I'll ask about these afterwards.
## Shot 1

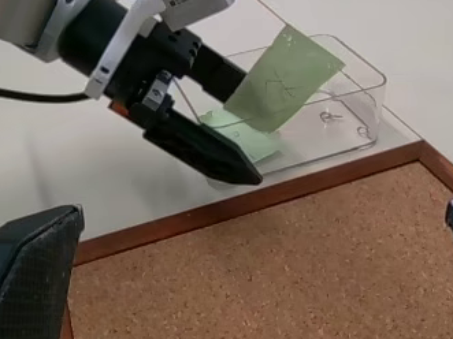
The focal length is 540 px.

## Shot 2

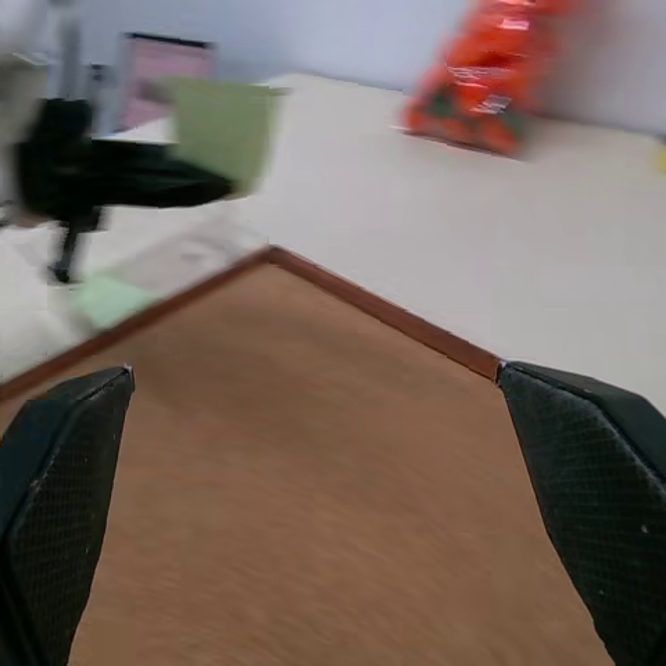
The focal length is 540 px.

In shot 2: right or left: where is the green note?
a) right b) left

b

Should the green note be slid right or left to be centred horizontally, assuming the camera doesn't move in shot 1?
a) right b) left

b

